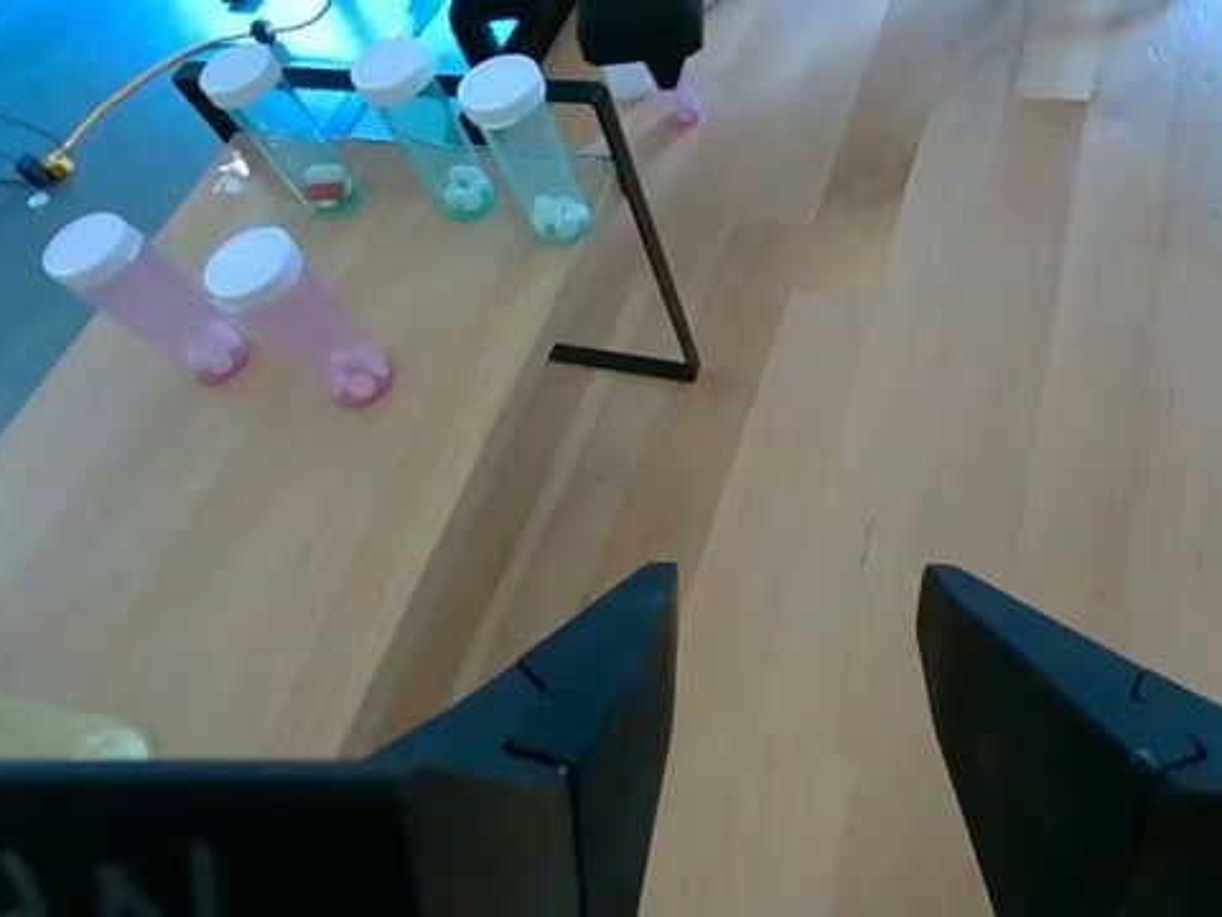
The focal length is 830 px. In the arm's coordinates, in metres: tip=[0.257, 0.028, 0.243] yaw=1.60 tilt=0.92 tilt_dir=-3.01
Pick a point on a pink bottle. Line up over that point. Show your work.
Pink bottle: pixel (103, 263)
Going straight down, the gripper lands at: (841, 860)
Offset right in the picture ≈ -0.212 m
Offset up in the picture ≈ 0.145 m
Picture right, in the arm's axes = (cos(yaw), sin(yaw)) = (cos(1.60), sin(1.60)) = (-0.029, 1.000)
Picture up, in the arm's axes = (-sin(yaw), cos(yaw)) = (-1.000, -0.029)
Move = offset right * picture right + offset up * picture up = -0.212 * (-0.029, 1.000) + 0.145 * (-1.000, -0.029) = (-0.139, -0.216) m
Goal = tip + move = (0.257, 0.028) + (-0.139, -0.216) = (0.118, -0.188) m
Distance to move = sqrt((-0.139)^2 + (-0.216)^2) = 0.257 m
Lined up to begin with (within 0.02 m)? 0.257 >= 0.02, so no
